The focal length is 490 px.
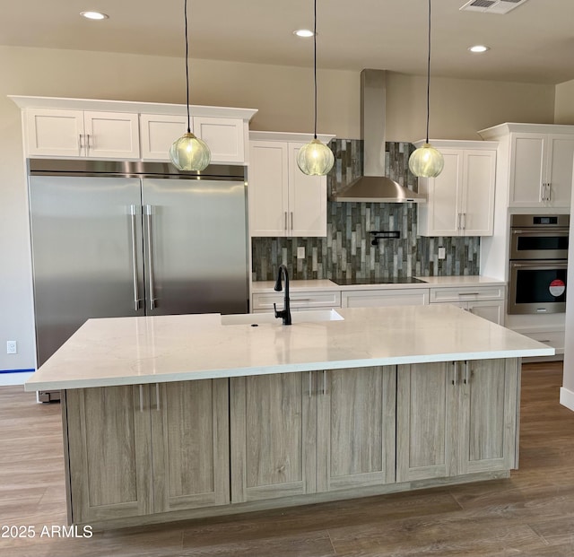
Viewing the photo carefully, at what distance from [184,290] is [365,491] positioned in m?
2.25

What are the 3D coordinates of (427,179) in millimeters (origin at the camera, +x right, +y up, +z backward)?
(1410, 991, -4910)

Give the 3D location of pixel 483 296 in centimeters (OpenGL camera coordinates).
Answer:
(195, -18, -484)

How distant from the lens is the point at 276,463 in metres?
2.43

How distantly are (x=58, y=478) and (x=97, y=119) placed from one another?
265 cm

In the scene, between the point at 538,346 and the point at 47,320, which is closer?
the point at 538,346

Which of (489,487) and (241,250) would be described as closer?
(489,487)

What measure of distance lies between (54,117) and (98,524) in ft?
9.85

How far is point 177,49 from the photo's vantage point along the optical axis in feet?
13.9

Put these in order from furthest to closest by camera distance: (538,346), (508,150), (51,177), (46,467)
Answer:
(508,150) > (51,177) > (46,467) > (538,346)

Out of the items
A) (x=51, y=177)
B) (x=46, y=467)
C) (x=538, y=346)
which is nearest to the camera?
(x=538, y=346)

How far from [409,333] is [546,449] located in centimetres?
138

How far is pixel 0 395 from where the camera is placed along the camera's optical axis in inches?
167

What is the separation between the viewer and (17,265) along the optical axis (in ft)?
14.5

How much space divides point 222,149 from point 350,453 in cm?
270

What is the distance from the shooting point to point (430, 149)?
9.18 ft

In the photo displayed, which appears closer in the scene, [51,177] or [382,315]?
[382,315]

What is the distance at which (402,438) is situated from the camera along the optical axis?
2559 mm

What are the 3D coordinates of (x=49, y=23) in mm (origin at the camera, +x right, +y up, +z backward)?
(-1791, 1923, -3689)

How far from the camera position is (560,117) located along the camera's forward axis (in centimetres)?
531

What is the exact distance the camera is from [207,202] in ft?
13.4

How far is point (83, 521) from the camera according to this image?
2.25 m

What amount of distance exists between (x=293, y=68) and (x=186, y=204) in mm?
1842
